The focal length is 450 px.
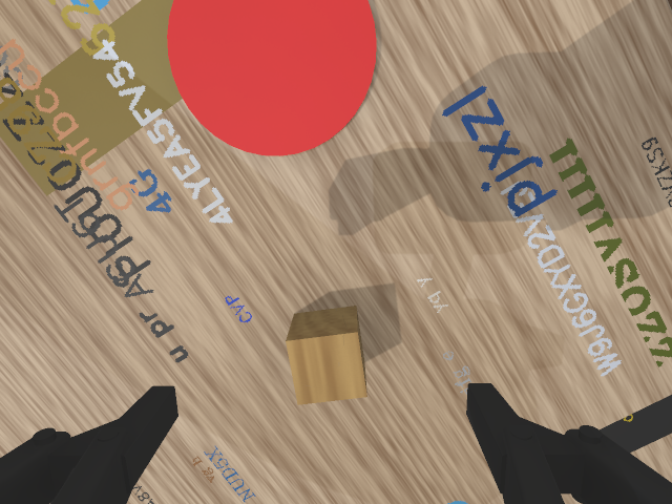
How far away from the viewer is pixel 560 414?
230mm

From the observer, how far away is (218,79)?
0.623 feet

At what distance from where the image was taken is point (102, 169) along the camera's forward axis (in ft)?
0.672

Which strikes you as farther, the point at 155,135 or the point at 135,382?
the point at 135,382

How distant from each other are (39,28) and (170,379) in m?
0.170

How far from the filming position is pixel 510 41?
0.187 metres

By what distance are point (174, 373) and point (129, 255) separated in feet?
0.211

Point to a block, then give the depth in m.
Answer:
(327,355), 0.191 m

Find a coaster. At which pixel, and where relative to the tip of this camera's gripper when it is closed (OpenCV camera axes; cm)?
(272,68), offset (-2.2, -12.0, 6.0)

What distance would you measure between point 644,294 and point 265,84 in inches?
7.86

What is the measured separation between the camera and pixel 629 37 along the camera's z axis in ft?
0.609

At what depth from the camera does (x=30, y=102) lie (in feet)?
0.651

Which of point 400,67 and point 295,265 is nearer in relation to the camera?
point 400,67

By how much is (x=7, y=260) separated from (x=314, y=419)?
0.559 ft

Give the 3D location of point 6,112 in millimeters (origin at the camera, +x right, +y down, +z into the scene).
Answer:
(-147, -62, 200)

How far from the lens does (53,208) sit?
0.210 meters

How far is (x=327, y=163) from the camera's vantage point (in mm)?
201

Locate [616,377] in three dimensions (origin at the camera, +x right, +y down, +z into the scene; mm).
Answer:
(140, 63, 224)
